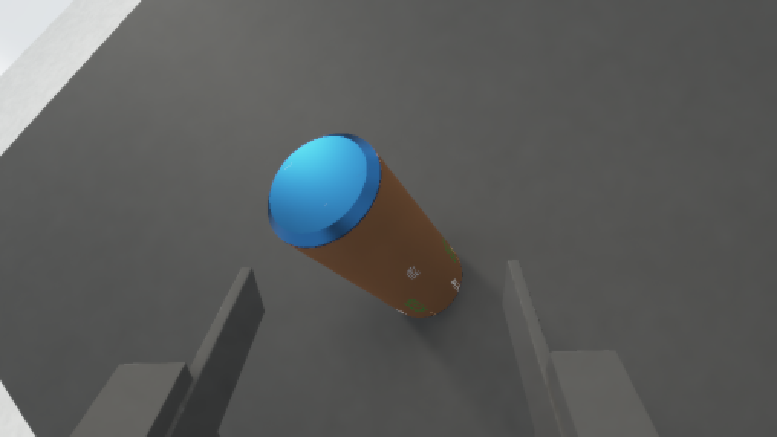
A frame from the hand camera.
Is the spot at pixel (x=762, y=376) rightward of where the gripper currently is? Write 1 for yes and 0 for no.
1
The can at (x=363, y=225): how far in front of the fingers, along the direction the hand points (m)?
0.042 metres
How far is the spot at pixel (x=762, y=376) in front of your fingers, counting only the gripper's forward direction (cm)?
3.2 centimetres
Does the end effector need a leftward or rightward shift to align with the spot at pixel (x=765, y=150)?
Right
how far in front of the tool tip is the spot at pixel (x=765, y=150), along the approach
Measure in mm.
128 millimetres
